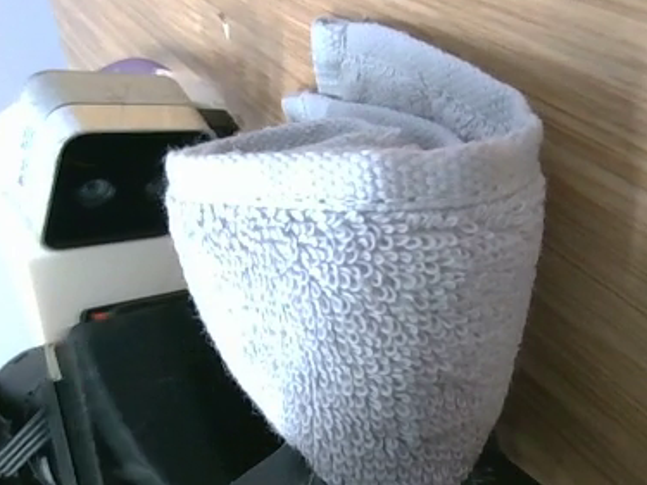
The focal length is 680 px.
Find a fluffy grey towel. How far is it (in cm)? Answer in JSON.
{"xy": [358, 240], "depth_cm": 8.6}
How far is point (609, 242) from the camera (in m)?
0.102
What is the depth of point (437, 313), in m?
0.091
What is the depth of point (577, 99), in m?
0.098
